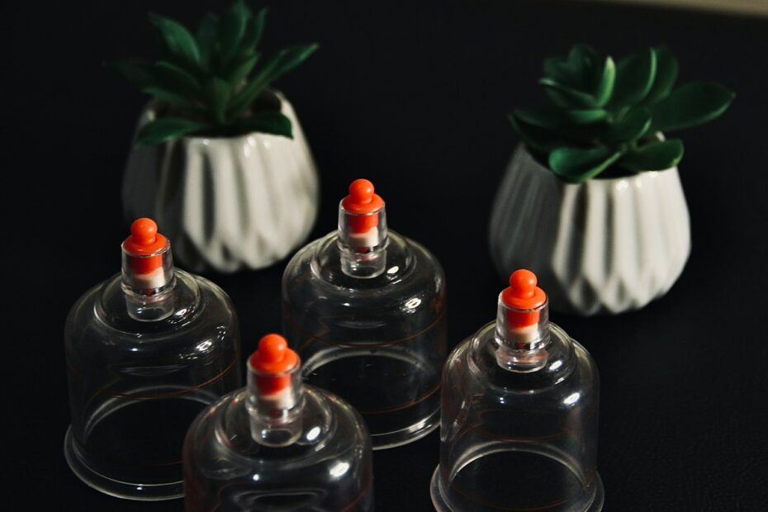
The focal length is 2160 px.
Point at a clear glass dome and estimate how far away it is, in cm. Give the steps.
Location: (144, 370)
Endpoints: (119, 496), (166, 239)
Span in the image = √((166 - 119)² + (496 - 239)²) = 261 px
Physical span ≈ 8.7 cm
Distance = focal length · physical span / span in the image = 2160 · 8.7 / 261 = 72.0 cm
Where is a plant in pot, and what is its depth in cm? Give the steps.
Location: (601, 181)
Endpoints: (566, 310), (638, 52)
Span in the image = √((638 - 566)² + (310 - 52)²) = 268 px
Physical span ≈ 9.5 cm
Distance = focal length · physical span / span in the image = 2160 · 9.5 / 268 = 76.6 cm
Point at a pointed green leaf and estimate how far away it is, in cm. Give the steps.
Location: (559, 116)
Endpoints: (515, 116), (607, 115)
Span in the image = √((607 - 515)² + (116 - 115)²) = 92 px
Physical span ≈ 3.3 cm
Distance = focal length · physical span / span in the image = 2160 · 3.3 / 92 = 77.5 cm
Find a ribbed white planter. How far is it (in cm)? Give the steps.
Location: (591, 234)
Endpoints: (492, 218), (689, 253)
Span in the image = √((689 - 492)² + (253 - 218)²) = 200 px
Physical span ≈ 7.1 cm
Distance = focal length · physical span / span in the image = 2160 · 7.1 / 200 = 76.7 cm
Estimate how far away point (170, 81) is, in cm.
78.8
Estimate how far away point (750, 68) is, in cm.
89.9
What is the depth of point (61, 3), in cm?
95.2
